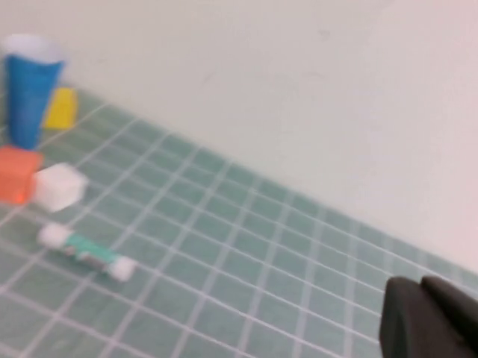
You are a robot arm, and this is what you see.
Comparing the small white-and-green tube and the yellow cube, the more distant object is the yellow cube.
From the image, the width of the small white-and-green tube is estimated at 0.017 m.
From one end to the other, the small white-and-green tube is roughly 0.082 m.
